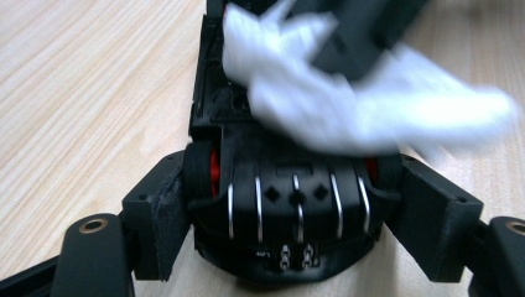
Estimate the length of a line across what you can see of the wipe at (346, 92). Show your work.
Physical span ≈ 6.8 cm
Edges: (224, 39), (463, 143)
Apparent span = √((463 - 224)² + (143 - 39)²) = 261 px
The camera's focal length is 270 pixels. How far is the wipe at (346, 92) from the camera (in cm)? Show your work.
Depth = focal length × physical span / apparent span = 270 × 6.8 / 261 = 7.0 cm
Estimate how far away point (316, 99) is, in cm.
6.7
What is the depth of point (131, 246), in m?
0.061
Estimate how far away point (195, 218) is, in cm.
8.3
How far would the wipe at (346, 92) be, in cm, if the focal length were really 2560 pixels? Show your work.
Depth = focal length × physical span / apparent span = 2560 × 6.8 / 261 = 66.7 cm
